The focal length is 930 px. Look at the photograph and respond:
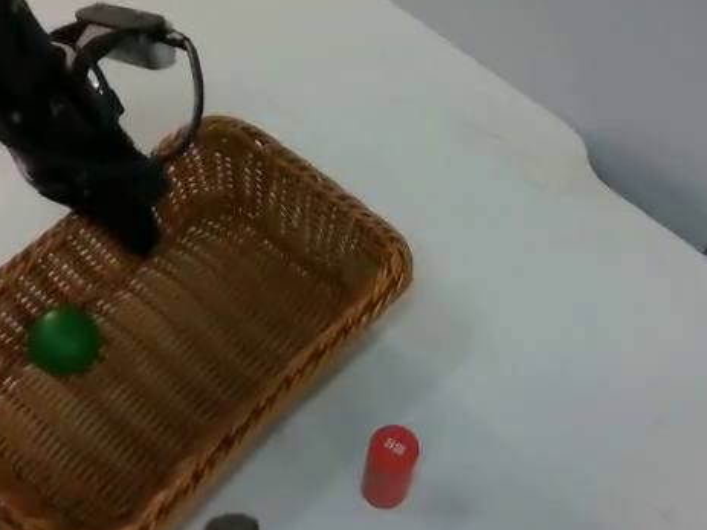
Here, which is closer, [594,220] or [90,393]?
[90,393]

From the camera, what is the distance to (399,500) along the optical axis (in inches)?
22.62

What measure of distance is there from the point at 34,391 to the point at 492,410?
0.31 meters

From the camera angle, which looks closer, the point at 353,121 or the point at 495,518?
the point at 495,518

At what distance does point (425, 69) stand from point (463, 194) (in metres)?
0.15

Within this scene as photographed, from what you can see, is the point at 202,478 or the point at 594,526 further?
the point at 594,526

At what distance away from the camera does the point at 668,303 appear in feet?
2.29

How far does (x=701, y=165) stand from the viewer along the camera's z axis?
2.399 ft

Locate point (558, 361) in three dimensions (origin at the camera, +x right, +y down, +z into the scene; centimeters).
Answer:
(14.3, 6.8, 65.9)

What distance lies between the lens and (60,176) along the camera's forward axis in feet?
1.77

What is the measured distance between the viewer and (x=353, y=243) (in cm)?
64.6

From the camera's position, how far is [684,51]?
0.69m

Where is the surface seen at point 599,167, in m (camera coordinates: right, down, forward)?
(0.206, -0.081, 0.809)

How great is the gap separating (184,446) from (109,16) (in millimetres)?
267

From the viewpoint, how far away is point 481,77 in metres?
0.84

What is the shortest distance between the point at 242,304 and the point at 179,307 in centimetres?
4.4

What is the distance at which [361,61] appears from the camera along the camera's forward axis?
33.17 inches

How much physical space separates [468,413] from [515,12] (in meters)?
0.35

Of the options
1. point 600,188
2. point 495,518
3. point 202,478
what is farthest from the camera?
point 600,188

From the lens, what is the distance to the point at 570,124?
0.81 m

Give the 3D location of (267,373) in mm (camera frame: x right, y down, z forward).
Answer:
(-58, 74, 625)

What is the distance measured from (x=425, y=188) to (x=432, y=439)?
0.739 feet

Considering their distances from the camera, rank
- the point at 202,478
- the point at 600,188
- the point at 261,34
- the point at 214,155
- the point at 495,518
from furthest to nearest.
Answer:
the point at 261,34, the point at 600,188, the point at 214,155, the point at 495,518, the point at 202,478
